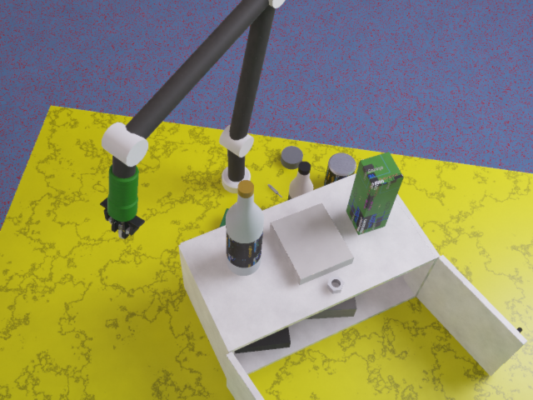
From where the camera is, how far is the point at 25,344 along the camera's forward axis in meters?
1.629

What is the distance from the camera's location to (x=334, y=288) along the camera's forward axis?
58.28 inches

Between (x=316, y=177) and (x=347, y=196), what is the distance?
0.297 m

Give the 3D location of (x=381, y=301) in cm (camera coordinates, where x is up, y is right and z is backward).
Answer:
(-25.1, 28.5, -171.3)

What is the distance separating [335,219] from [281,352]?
341 millimetres

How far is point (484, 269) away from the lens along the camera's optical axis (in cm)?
178.6

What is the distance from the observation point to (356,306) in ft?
5.589

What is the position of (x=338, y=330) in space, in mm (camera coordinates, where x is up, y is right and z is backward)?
(-315, 174, -1668)

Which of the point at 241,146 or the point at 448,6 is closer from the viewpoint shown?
the point at 241,146

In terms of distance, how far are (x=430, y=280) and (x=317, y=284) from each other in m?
0.305

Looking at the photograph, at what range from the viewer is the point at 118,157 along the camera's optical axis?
128.1cm

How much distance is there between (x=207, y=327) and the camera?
5.192ft

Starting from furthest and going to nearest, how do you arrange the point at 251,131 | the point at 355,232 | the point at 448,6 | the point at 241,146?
the point at 448,6 → the point at 251,131 → the point at 241,146 → the point at 355,232

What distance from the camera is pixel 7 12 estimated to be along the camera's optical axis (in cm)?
334.9

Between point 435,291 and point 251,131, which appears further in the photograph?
point 251,131

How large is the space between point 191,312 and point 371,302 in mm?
445

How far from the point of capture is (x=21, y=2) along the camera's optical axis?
338.8 centimetres
